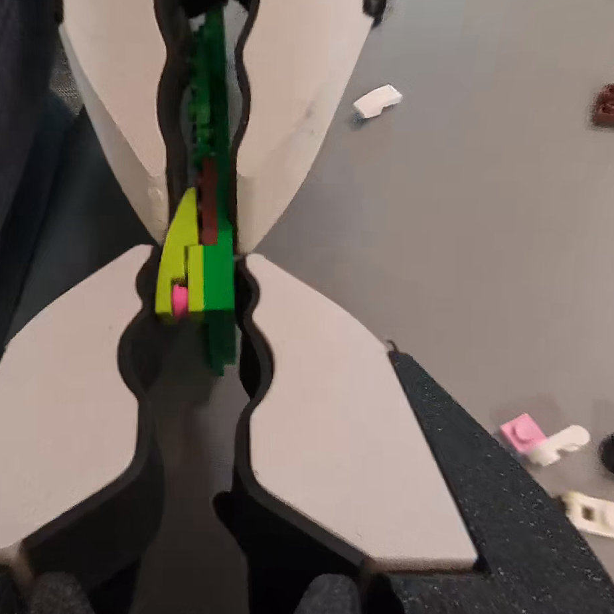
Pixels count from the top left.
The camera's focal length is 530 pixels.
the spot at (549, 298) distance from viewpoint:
178 mm
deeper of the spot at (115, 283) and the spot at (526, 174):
the spot at (526, 174)
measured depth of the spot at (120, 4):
107 mm
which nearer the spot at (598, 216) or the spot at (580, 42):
the spot at (598, 216)
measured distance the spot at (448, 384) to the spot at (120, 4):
131 mm
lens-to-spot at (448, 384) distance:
167 mm
